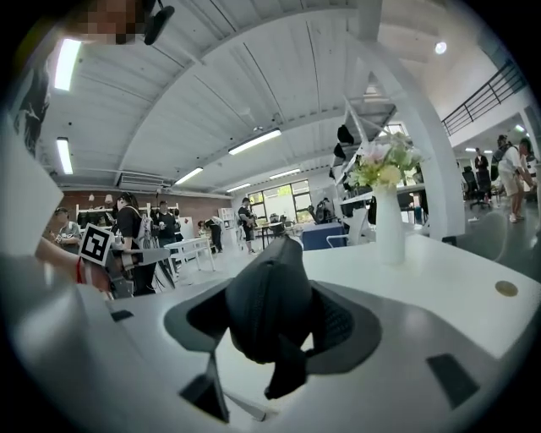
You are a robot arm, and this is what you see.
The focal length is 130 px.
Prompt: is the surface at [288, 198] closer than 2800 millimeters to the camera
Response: no

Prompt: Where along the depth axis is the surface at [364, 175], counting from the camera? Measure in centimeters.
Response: 33.8

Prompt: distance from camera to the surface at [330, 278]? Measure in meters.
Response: 0.348

